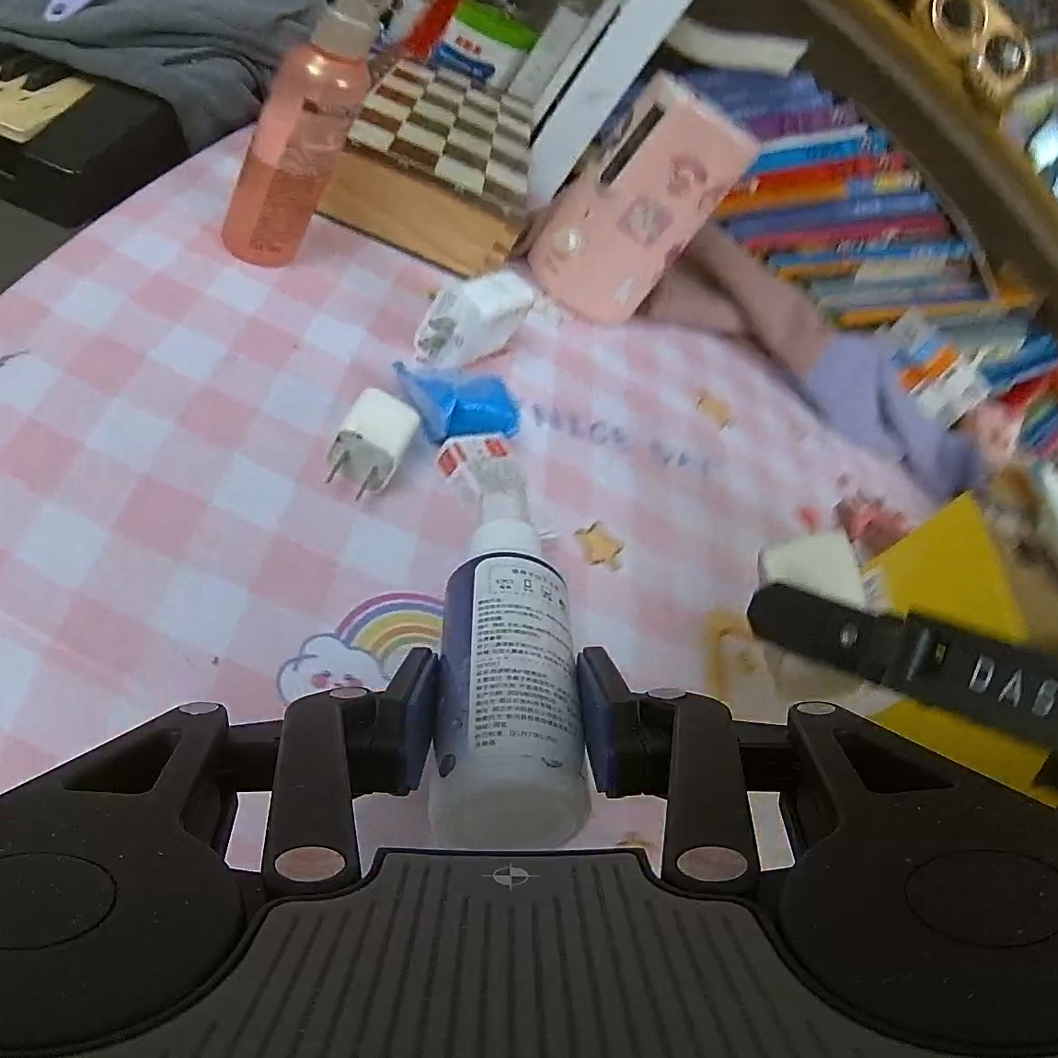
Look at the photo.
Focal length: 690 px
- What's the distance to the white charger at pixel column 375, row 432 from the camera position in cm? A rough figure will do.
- The range from the camera to the white charger at pixel column 375, row 432 is 26cm.
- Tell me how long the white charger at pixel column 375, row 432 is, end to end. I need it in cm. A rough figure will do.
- The span of the white charger at pixel column 375, row 432 along its longest direction is 4cm.
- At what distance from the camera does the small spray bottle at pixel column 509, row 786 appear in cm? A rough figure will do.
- The z-distance from the camera to the small spray bottle at pixel column 509, row 786 is 11cm.
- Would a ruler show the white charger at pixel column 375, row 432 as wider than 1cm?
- yes
